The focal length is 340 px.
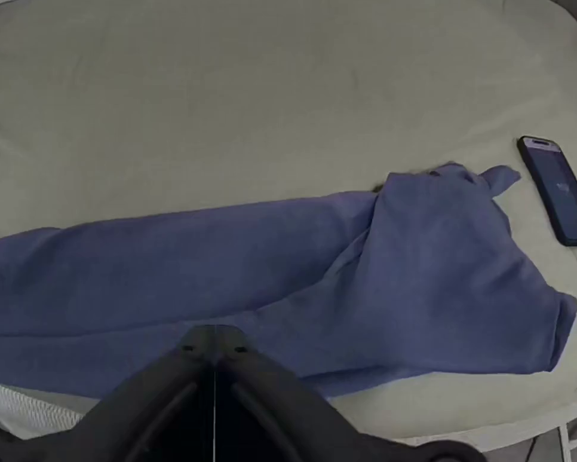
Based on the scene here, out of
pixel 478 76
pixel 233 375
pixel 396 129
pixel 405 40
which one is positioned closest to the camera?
pixel 233 375

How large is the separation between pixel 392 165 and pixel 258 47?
273 mm

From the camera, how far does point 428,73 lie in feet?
1.395

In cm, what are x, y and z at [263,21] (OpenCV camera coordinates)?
(-3.0, -35.2, 50.2)

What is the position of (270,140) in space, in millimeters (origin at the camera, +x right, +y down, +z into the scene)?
(-17, -92, 339)

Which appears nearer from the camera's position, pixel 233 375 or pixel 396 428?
pixel 233 375

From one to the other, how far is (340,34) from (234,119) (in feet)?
0.874

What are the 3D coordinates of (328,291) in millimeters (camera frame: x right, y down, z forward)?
(27, 40, 224)

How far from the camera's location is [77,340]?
20.1cm

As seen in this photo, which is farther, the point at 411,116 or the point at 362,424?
the point at 411,116

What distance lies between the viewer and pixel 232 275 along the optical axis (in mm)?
231

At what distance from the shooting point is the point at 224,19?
50.7cm

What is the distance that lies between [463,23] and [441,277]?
585 millimetres

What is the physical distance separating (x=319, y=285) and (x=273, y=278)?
0.031 m

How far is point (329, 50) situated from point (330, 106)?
138 mm

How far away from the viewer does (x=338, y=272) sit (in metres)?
0.230

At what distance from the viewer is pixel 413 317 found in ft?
0.677

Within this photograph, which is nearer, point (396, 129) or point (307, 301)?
point (307, 301)

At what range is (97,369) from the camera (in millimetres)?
196

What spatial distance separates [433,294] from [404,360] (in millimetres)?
45

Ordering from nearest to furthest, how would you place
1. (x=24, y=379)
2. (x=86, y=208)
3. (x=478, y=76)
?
(x=24, y=379) < (x=86, y=208) < (x=478, y=76)

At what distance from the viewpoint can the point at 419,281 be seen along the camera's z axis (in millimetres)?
214

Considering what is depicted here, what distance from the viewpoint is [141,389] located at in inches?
2.81
